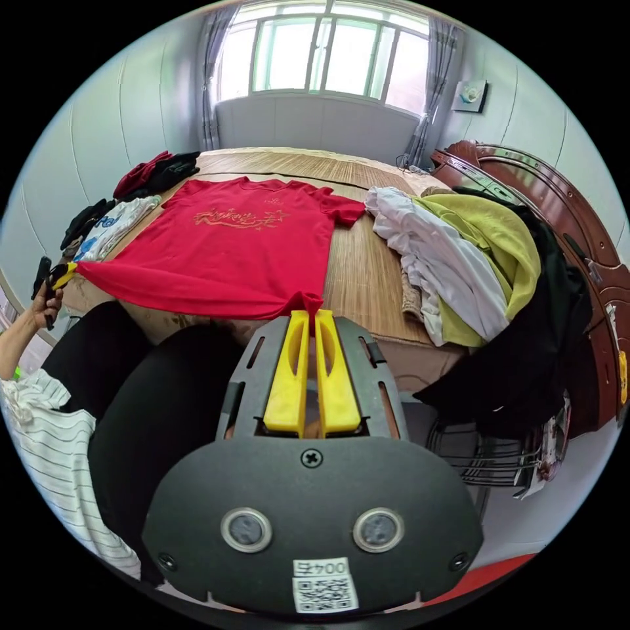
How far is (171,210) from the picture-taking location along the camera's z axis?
511 millimetres

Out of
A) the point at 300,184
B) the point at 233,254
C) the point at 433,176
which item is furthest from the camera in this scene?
the point at 433,176

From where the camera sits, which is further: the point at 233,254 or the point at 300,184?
the point at 300,184

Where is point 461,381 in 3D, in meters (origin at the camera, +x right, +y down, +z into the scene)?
(0.357, 0.148, 0.351)

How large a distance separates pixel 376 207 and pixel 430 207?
198 millimetres

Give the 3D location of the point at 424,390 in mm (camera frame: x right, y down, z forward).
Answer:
(285, 179, 411)

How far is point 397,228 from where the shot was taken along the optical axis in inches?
17.33

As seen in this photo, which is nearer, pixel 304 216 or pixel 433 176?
pixel 304 216

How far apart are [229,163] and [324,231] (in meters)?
1.116

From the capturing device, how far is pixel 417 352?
1.118 ft

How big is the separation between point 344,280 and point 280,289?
0.463ft

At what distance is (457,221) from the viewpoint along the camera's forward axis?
0.335 meters

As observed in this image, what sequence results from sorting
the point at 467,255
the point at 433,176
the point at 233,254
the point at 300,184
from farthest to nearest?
the point at 433,176
the point at 300,184
the point at 233,254
the point at 467,255

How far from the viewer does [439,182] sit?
120.3 centimetres

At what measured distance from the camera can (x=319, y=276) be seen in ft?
1.280

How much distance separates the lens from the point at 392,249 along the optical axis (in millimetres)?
501

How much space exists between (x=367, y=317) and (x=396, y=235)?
0.924 ft

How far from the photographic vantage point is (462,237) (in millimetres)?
323

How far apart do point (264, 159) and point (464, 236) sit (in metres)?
1.357

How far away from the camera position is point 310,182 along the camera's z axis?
74.5cm

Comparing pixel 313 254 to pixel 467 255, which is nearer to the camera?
pixel 467 255

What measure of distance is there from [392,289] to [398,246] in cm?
14.7

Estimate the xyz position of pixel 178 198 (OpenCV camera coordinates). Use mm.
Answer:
(-598, -534, 568)
